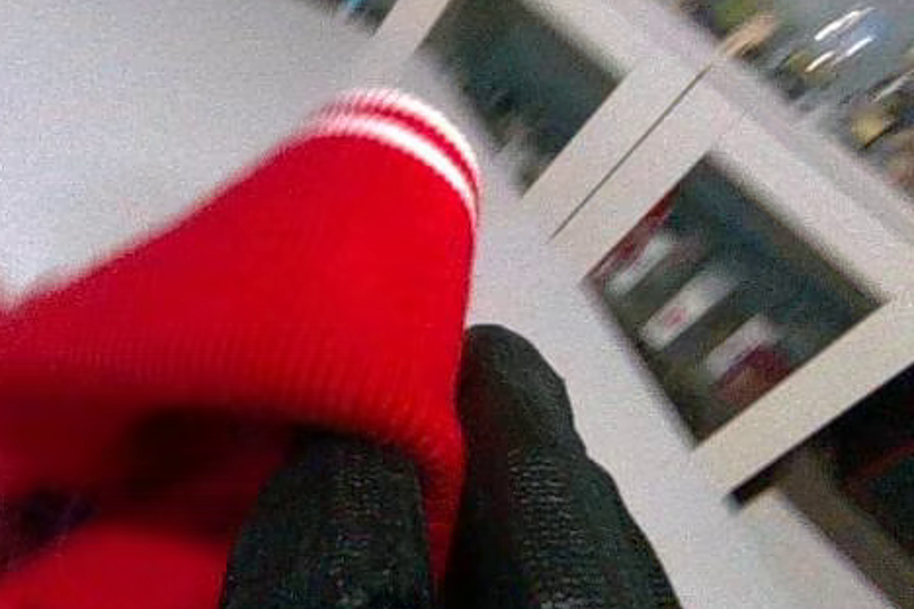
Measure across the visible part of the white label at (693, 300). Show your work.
True size ≈ 12.9 cm
Endpoints: (645, 342), (726, 272)
Size in pixels = √((726 - 645)² + (342 - 272)²) = 107 px
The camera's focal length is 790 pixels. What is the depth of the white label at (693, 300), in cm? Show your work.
Distance = focal length · true size / size in pixels = 790 · 12.9 / 107 = 95.2 cm
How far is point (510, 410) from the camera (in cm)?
7.6
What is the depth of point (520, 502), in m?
0.065
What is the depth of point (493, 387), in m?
0.080
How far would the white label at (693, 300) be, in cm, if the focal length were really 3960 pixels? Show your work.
Distance = focal length · true size / size in pixels = 3960 · 12.9 / 107 = 477.4 cm
